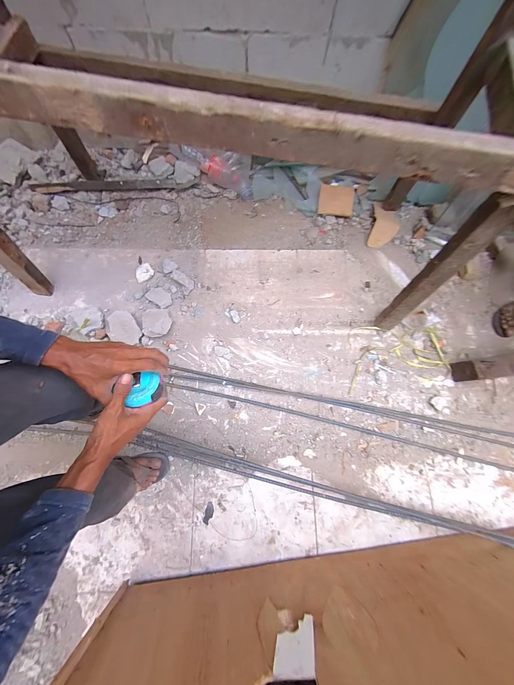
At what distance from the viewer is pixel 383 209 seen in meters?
1.152

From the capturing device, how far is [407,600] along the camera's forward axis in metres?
0.578

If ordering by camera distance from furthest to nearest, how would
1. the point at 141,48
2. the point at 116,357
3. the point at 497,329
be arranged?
the point at 497,329, the point at 141,48, the point at 116,357

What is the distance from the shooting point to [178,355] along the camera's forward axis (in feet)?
3.107

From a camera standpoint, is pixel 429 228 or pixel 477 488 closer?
pixel 477 488

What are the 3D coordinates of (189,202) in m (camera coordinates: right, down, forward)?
(-0.315, -0.659, 1.157)

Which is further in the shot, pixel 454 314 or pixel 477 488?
pixel 454 314

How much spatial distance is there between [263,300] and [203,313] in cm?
25.1

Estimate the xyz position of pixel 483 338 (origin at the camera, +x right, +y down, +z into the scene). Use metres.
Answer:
(0.928, -0.018, 1.006)

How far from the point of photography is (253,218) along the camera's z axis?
45.07 inches

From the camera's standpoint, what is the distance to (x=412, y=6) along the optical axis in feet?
2.550

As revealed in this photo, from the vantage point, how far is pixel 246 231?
3.681ft

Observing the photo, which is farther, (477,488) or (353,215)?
(353,215)

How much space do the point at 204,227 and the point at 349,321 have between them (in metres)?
0.764

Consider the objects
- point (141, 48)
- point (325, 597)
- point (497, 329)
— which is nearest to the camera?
point (325, 597)

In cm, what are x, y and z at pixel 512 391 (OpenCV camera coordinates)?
(99.3, 18.9, 95.4)

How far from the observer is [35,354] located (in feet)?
1.123

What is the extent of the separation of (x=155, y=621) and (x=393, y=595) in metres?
0.575

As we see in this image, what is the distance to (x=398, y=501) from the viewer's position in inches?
32.86

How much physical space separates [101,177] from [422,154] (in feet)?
4.462

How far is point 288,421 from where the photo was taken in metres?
0.894

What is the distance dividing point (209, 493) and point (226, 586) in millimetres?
234

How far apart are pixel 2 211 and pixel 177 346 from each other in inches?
41.00
